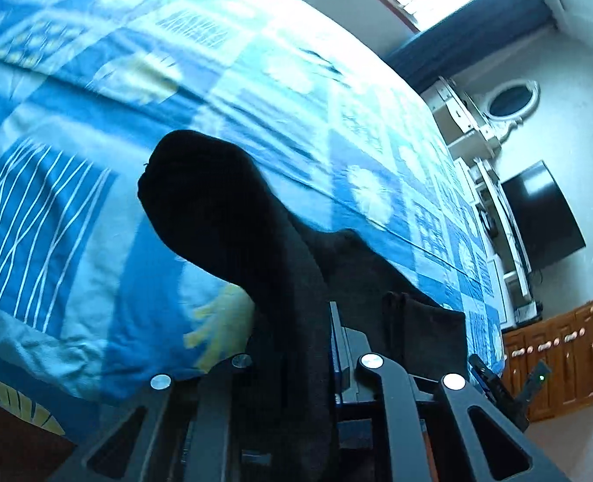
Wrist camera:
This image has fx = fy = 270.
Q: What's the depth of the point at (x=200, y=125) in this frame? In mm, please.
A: I'd estimate 311 mm.
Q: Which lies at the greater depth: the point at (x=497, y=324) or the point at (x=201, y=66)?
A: My answer is the point at (x=497, y=324).
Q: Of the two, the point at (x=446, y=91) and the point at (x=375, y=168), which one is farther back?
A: I'd go with the point at (x=446, y=91).
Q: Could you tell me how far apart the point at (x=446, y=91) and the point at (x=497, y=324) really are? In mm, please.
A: Looks like 2723 mm.
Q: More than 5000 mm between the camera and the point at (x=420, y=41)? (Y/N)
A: N
